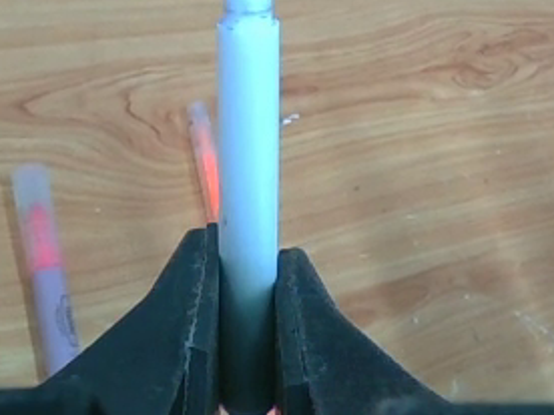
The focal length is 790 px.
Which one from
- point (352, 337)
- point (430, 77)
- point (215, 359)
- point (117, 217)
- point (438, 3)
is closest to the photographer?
point (352, 337)

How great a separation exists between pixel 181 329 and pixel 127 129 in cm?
21.2

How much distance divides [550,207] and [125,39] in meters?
0.213

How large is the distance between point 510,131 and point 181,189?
177 millimetres

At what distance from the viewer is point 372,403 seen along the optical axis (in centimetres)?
7.8

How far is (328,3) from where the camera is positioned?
37.4 cm

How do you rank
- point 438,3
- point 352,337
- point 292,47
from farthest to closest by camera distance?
point 438,3
point 292,47
point 352,337

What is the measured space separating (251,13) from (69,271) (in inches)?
7.30

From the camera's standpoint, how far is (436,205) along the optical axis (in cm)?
34.8

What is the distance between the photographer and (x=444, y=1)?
16.09 inches

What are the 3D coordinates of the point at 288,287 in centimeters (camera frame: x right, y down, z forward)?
(0.2, 1.2, 11.9)

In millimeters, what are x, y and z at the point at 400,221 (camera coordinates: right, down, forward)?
(52, 6, 337)

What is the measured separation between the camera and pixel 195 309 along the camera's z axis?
0.358ft

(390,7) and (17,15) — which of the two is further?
(390,7)

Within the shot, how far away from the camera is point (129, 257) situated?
281mm

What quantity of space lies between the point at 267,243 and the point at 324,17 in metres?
0.268

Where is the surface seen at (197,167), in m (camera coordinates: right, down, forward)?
(-0.031, -0.016, 0.306)

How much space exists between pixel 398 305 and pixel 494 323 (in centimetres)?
4.7

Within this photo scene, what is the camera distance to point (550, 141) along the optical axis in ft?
1.298

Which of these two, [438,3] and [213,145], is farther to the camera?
[438,3]

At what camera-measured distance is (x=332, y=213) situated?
1.065 ft

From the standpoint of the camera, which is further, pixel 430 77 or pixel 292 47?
pixel 430 77

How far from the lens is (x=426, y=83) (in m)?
0.378
